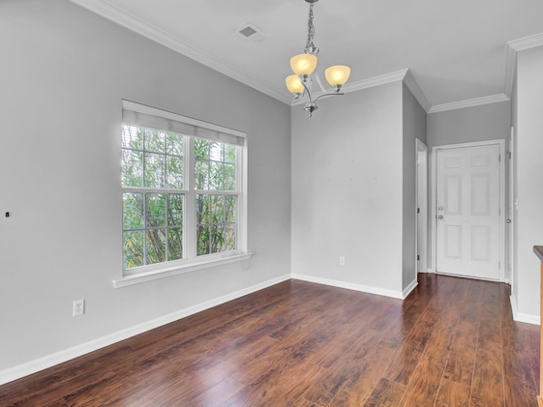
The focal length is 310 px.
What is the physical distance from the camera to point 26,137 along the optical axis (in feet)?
6.91

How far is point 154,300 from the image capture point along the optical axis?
2.90m

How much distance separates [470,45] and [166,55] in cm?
303

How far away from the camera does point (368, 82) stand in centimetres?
400

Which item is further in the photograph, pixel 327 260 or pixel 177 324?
pixel 327 260

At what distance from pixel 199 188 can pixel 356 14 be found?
2.23 metres

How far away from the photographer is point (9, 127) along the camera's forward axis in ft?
6.67

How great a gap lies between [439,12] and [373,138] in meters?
1.61

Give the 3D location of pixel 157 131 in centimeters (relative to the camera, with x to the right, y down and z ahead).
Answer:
(-111, -69, 299)

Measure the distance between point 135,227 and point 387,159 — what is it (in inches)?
118

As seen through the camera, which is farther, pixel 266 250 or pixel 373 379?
pixel 266 250

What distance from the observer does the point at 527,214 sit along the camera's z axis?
122 inches

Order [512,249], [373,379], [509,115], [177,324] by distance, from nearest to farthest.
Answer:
[373,379] < [177,324] < [512,249] < [509,115]

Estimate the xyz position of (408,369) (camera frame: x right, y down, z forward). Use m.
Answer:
(0.98, 1.19, 2.24)

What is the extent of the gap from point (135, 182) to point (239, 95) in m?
1.78

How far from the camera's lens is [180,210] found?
10.6ft

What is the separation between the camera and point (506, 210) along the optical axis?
462 cm

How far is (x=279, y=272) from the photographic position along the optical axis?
14.9ft

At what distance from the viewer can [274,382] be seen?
2.08 meters

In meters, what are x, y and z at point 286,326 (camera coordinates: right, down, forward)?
(0.15, 1.18, 3.00)

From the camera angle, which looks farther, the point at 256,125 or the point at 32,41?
the point at 256,125

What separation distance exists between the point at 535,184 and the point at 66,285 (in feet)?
13.9

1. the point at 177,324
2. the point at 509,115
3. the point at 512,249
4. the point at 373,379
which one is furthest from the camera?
the point at 509,115
